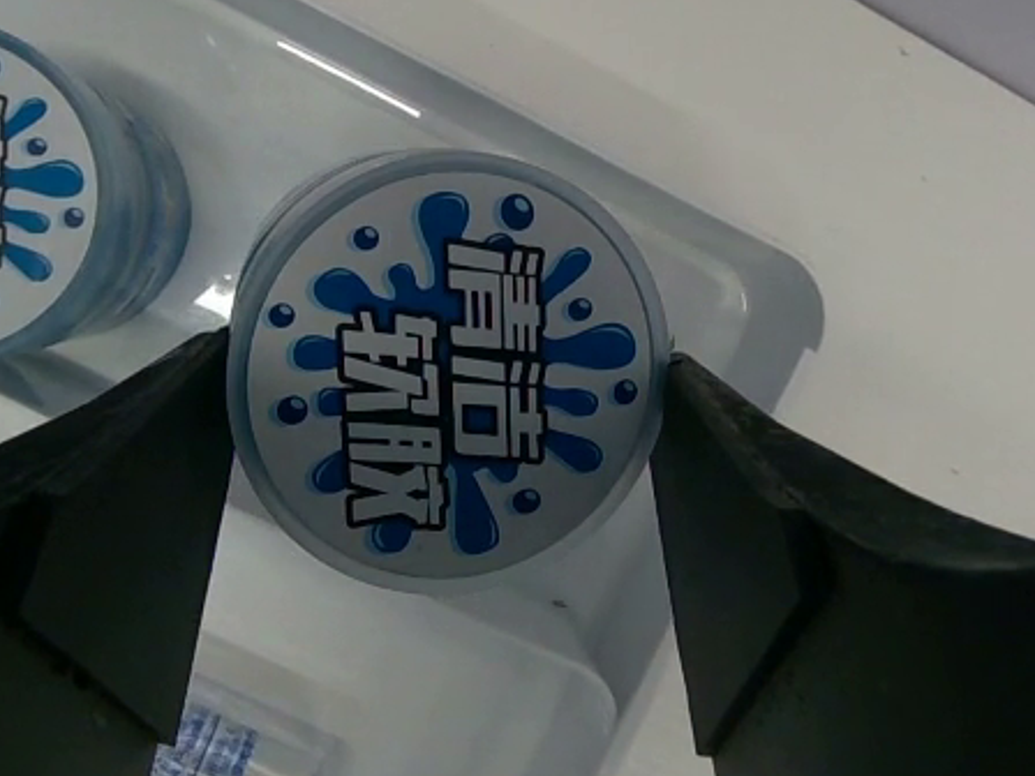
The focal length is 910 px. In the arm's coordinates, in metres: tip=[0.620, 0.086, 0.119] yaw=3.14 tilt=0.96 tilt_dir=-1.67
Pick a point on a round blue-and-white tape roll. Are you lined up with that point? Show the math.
Round blue-and-white tape roll: pixel (447, 361)
Going straight down, the gripper lands at: (443, 366)
Gap right in the picture ~ -0.002 m
Gap up in the picture ~ 0.001 m
Picture right, in the arm's axes = (cos(yaw), sin(yaw)) = (cos(3.14), sin(3.14)) = (-1.000, 0.002)
Picture up, in the arm's axes = (-sin(yaw), cos(yaw)) = (-0.002, -1.000)
Move = gap right * picture right + gap up * picture up = -0.002 * (-1.000, 0.002) + 0.001 * (-0.002, -1.000) = (0.002, -0.001) m
New position = tip + move = (0.620, 0.086) + (0.002, -0.001) = (0.622, 0.085) m
Distance to move = sqrt(0.002**2 + (-0.001)**2) = 0.002 m
Lined up (within 0.02 m)? 0.002 < 0.02, so yes
